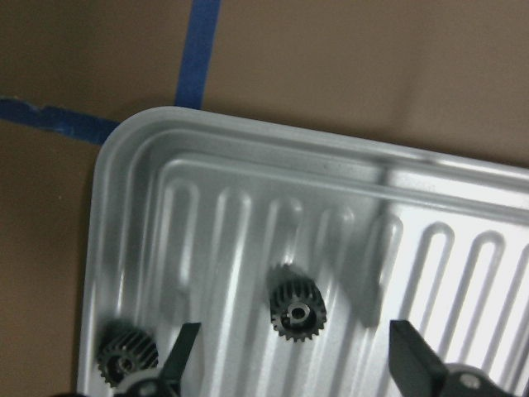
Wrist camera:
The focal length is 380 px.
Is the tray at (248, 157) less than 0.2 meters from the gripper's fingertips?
yes
